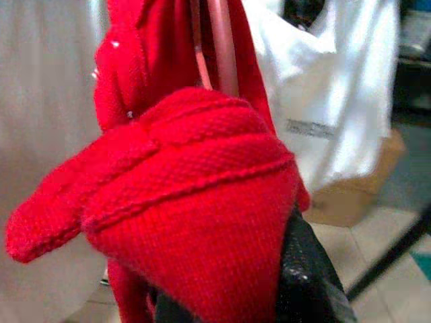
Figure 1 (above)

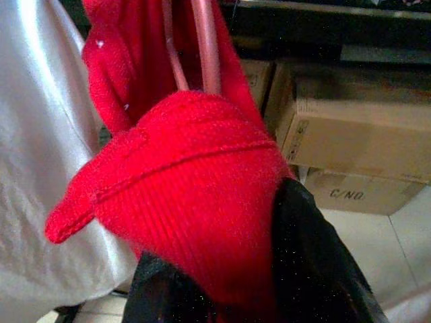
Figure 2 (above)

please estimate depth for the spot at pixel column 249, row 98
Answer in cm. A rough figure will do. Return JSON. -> {"estimate_cm": 11}
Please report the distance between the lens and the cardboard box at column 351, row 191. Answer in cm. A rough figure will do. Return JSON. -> {"estimate_cm": 88}
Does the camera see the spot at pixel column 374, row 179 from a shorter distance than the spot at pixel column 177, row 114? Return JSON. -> {"estimate": false}
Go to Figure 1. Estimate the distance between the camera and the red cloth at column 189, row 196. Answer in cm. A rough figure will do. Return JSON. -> {"estimate_cm": 5}
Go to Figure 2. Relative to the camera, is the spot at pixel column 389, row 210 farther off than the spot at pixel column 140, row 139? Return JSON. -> {"estimate": true}
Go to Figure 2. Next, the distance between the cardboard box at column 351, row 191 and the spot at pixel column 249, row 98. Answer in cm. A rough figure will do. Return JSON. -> {"estimate_cm": 89}
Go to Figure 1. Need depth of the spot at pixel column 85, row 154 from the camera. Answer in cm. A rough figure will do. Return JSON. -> {"estimate_cm": 6}
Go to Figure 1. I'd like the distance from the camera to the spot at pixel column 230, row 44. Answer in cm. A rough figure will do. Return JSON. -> {"estimate_cm": 10}
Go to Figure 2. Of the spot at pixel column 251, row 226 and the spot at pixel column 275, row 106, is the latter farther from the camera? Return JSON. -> {"estimate": true}
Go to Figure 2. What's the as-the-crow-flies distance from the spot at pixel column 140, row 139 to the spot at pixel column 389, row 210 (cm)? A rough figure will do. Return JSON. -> {"estimate_cm": 107}
